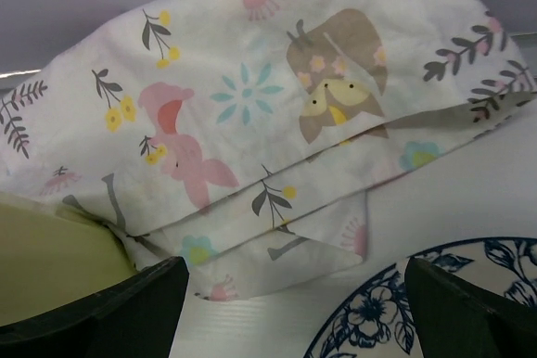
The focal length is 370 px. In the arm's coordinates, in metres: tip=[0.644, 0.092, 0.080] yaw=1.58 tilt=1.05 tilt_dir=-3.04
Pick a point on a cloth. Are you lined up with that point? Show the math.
Cloth: pixel (223, 126)
Going straight down, the gripper lands at: (314, 270)
Gap right in the image ≈ -0.048 m
Gap up in the image ≈ 0.082 m
Image right, in the arm's axes = (cos(yaw), sin(yaw)) = (cos(1.58), sin(1.58)) = (-0.009, 1.000)
Image up, in the arm's axes = (-sin(yaw), cos(yaw)) = (-1.000, -0.009)
Move = gap right × image right + gap up × image up = -0.048 × (-0.009, 1.000) + 0.082 × (-1.000, -0.009) = (-0.082, -0.049) m
Target = tip + move = (0.644, 0.092) + (-0.082, -0.049) = (0.562, 0.043) m
Length of the move = √((-0.082)² + (-0.049)²) = 0.096 m
Lined up (within 0.02 m)? 0.096 ≥ 0.02, so no
